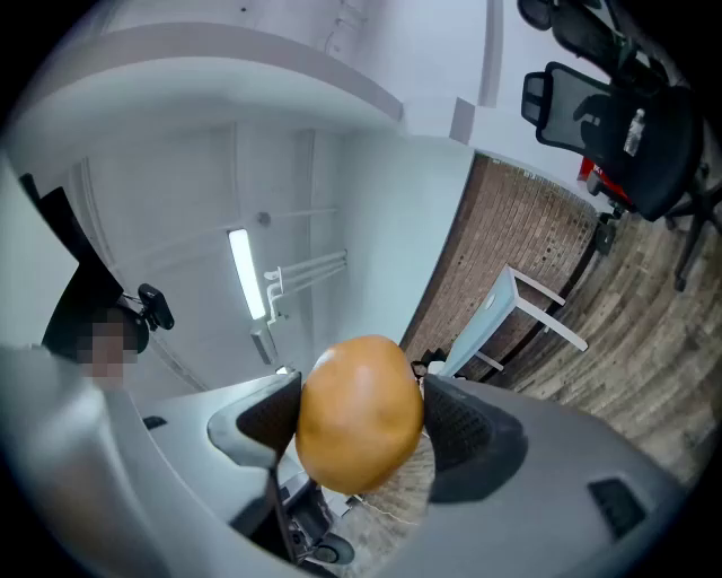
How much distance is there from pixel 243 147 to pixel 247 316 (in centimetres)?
235.4

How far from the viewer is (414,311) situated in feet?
7.449

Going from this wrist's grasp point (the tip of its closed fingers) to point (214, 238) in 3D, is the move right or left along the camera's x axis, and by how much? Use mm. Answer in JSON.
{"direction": "left", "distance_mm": 1702}

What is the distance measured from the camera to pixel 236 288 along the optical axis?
6.981 ft

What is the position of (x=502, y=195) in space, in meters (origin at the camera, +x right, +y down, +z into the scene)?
(1.374, -0.907, 1.224)

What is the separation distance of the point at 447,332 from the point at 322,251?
227.3 cm

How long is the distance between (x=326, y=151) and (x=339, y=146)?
0.241m

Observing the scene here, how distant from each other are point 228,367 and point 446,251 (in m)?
3.945

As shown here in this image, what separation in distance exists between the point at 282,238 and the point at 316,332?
7.344 feet

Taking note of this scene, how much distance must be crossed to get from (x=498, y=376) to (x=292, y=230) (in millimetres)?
3494

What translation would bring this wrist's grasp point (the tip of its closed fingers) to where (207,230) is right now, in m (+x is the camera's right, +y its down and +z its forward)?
(-1.490, -0.639, 1.190)

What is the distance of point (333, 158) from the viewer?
2007 millimetres

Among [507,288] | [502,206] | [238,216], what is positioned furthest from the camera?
[238,216]

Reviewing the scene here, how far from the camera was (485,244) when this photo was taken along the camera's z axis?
1.511m

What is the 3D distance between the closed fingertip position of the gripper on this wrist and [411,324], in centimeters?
263.0

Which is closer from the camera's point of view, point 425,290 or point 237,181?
point 237,181

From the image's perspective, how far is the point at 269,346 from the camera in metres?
2.344

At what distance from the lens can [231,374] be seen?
2.625 meters

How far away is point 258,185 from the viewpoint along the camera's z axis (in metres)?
1.675

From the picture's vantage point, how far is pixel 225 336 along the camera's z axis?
7.452 ft

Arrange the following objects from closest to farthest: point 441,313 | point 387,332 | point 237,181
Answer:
point 237,181
point 441,313
point 387,332

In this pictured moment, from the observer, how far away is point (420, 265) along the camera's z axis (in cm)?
198.0

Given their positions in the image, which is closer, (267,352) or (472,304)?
(472,304)

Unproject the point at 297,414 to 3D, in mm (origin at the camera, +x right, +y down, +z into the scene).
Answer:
(-32, 65, 74)

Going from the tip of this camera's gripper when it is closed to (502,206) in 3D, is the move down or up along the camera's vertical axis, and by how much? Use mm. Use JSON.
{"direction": "up", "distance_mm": 869}

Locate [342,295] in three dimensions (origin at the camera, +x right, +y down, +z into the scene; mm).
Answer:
(-318, 93, 3193)

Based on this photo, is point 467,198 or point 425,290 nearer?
point 467,198
